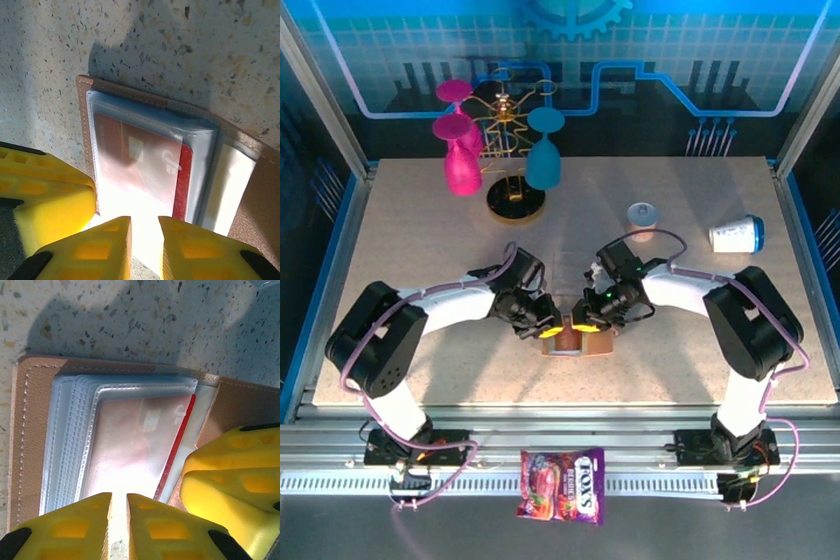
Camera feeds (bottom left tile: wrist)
Operator: Left of the end effector or right of it, where's the open tan leather card holder near x=32, y=426?
Robot: left
Operator: How much do I need to move up or down, in my own frame, to center the gripper on the open tan leather card holder near x=32, y=426? Use meters. Number only. Positive means up.
Robot: +0.035
